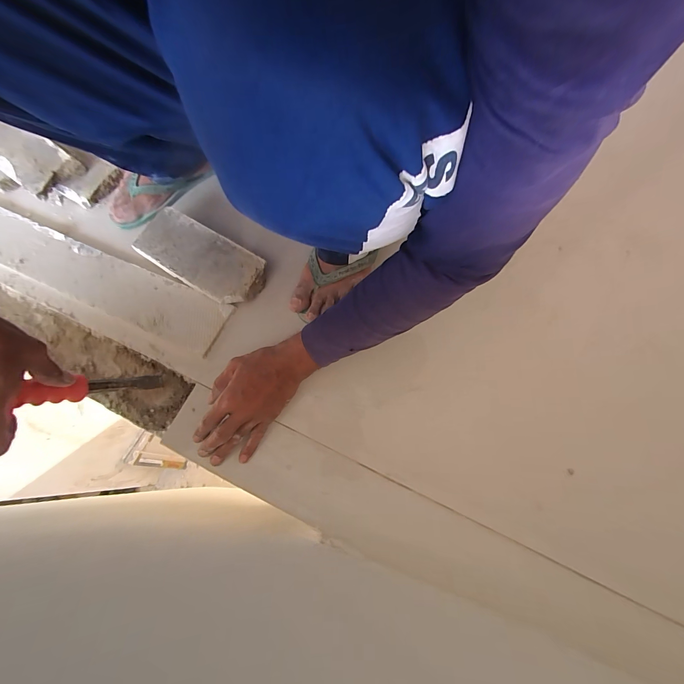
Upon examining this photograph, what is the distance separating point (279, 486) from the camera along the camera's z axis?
415 millimetres

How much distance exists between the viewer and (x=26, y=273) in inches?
21.03

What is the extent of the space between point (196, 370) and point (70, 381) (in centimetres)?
14.5

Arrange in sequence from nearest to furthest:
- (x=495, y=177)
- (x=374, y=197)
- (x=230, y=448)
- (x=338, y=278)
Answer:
(x=374, y=197)
(x=495, y=177)
(x=230, y=448)
(x=338, y=278)

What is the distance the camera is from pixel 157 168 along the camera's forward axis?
0.51m

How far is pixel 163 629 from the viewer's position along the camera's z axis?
444 mm

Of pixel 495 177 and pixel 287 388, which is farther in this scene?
pixel 287 388

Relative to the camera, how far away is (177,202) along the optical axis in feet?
1.95

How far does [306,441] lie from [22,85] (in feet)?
1.48

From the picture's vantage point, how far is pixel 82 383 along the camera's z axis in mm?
373

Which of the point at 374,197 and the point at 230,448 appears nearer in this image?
the point at 374,197

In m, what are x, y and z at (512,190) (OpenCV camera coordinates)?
(0.104, -0.092, 0.190)

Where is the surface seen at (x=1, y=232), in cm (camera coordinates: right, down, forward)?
(-65.1, -20.9, 59.8)

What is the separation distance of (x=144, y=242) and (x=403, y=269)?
1.446 feet

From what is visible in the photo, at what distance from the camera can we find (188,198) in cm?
60.5

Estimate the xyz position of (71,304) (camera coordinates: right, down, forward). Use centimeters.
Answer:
(-44.3, -6.1, 51.2)

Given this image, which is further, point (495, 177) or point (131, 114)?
point (131, 114)

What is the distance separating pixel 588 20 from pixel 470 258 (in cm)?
16.4

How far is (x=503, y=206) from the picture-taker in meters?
0.20

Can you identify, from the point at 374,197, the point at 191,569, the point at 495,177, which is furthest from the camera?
the point at 191,569

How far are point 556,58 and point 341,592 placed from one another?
71.3 cm

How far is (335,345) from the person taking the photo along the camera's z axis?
370 millimetres

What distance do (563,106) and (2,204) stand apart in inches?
35.13
